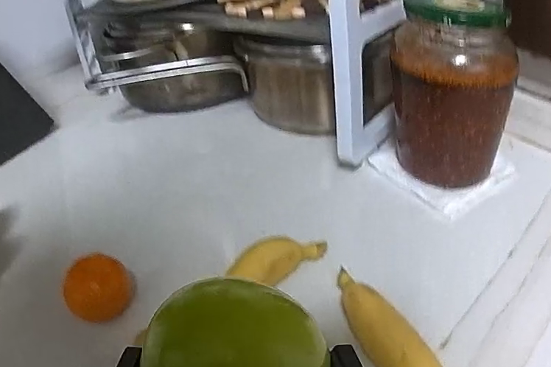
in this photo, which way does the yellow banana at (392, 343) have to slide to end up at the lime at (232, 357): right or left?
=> left
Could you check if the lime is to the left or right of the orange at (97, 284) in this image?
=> right
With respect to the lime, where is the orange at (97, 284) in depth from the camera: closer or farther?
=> farther
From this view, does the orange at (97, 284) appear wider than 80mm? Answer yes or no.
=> no
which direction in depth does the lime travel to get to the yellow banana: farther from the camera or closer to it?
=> farther
